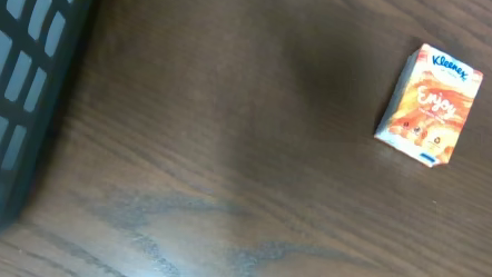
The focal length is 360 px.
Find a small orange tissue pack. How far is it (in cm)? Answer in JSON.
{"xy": [423, 120], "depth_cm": 24.8}
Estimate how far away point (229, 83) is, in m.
0.272
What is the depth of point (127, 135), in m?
0.264
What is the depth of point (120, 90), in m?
0.266
